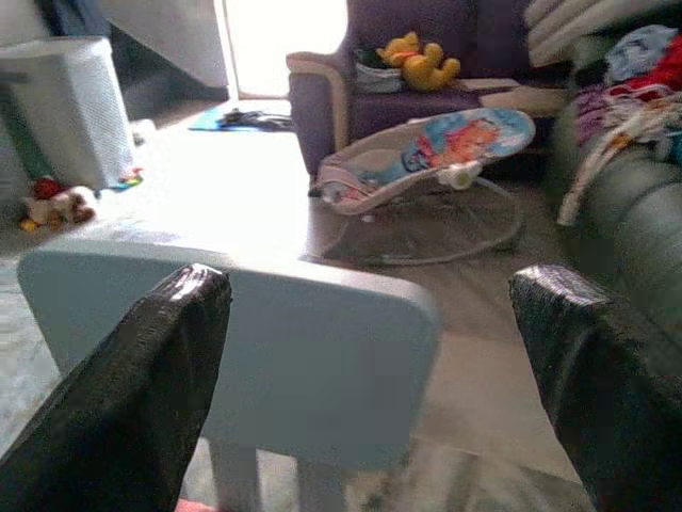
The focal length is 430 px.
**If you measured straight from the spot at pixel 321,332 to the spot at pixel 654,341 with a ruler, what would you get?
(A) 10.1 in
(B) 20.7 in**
A

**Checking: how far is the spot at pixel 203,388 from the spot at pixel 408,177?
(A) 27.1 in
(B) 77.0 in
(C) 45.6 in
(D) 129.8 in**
C

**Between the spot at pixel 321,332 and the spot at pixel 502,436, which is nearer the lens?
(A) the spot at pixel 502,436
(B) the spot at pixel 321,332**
B

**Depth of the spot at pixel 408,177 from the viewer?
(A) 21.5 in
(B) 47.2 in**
B

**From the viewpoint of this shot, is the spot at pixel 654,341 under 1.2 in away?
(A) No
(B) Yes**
A

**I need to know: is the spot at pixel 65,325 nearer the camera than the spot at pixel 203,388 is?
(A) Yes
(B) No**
B

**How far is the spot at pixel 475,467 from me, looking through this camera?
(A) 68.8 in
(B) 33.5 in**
B

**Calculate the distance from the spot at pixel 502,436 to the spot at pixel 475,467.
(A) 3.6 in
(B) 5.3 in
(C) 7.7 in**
A

